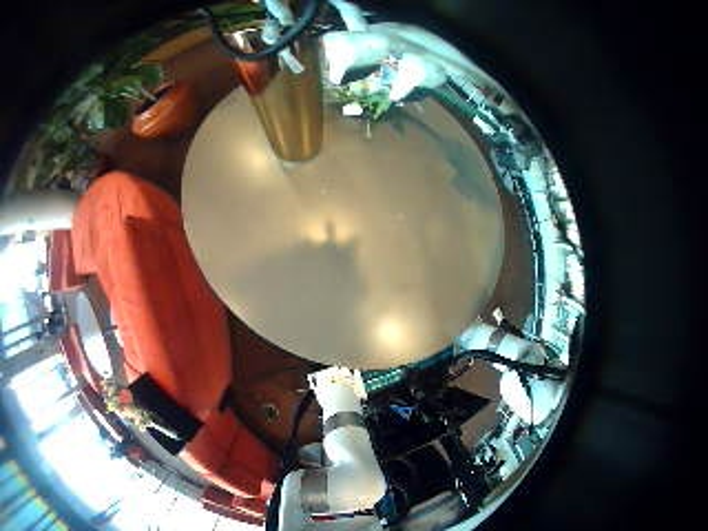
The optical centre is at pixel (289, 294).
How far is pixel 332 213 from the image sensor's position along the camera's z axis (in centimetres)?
28.7

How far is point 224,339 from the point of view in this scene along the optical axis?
1022 mm

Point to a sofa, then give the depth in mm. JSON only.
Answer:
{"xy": [155, 266], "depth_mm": 605}

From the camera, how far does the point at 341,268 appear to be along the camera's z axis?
30.2 cm

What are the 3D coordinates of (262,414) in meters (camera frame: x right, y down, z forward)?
(-0.235, 1.094, 1.282)

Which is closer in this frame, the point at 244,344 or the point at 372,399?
the point at 372,399

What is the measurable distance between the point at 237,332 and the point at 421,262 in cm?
115.6

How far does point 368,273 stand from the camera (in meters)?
0.30

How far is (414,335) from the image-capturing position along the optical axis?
0.30 m

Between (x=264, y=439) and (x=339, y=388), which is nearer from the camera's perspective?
(x=339, y=388)

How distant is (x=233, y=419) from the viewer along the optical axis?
4.008 feet

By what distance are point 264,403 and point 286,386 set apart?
29.6 centimetres

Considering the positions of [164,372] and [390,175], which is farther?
[164,372]

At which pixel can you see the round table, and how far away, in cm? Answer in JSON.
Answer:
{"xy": [355, 244], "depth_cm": 29.2}

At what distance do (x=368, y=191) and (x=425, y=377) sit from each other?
524 mm

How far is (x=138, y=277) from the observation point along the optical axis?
516mm

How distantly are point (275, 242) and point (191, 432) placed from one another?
0.80 meters

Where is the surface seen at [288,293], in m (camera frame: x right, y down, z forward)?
(0.001, -0.002, 0.323)

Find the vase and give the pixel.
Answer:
(288,100)

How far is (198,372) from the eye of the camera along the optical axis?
2.371 ft
